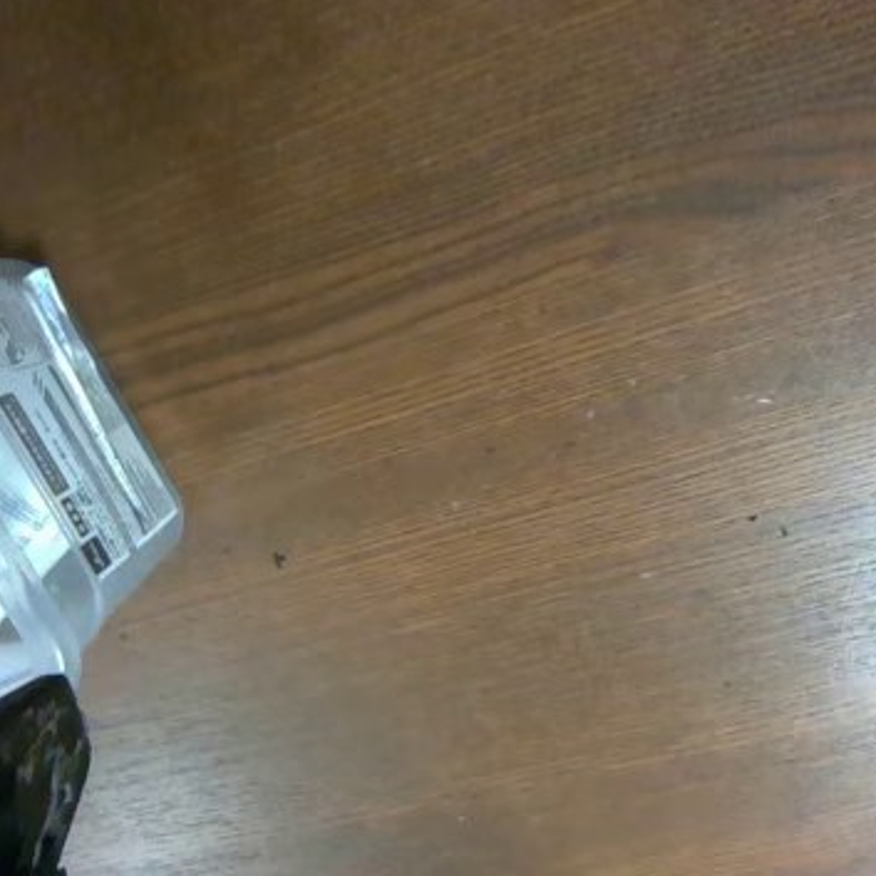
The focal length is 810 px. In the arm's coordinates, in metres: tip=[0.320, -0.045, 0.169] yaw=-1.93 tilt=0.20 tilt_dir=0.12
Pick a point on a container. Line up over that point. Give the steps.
Container: pixel (98, 475)
Spot straight below the gripper: (522, 398)
Offset right in the image ≈ -0.128 m
Offset up in the image ≈ -0.018 m
Image right, in the arm's axes = (cos(yaw), sin(yaw)) = (cos(-1.93), sin(-1.93)) = (-0.352, -0.936)
Image up, in the arm's axes = (-sin(yaw), cos(yaw)) = (0.936, -0.352)
Move = offset right × image right + offset up × image up = -0.128 × (-0.352, -0.936) + (-0.018) × (0.936, -0.352) = (0.028, 0.126) m
Target = tip + move = (0.320, -0.045) + (0.028, 0.126) = (0.348, 0.081) m
Distance to move = √(0.028² + 0.126²) = 0.129 m
Lined up to begin with (within 0.02 m)? 0.129 ≥ 0.02, so no
